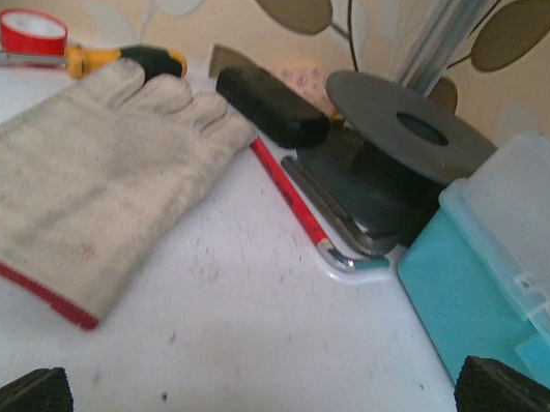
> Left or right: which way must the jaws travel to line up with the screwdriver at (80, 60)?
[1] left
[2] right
1
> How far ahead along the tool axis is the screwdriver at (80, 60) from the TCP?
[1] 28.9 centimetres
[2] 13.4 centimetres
1
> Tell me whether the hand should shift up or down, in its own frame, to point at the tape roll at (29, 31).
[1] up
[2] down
1
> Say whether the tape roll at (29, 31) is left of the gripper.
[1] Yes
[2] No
1
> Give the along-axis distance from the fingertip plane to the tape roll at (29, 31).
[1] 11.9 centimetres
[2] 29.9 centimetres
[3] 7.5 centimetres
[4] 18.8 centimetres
2
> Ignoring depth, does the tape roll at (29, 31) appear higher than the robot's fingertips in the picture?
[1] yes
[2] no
1
